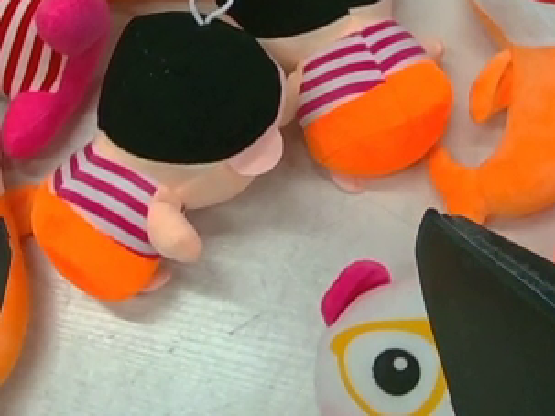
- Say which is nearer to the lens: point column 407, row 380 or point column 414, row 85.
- point column 407, row 380
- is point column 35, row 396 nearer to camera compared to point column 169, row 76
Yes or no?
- no
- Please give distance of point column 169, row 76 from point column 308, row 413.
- 0.199 meters
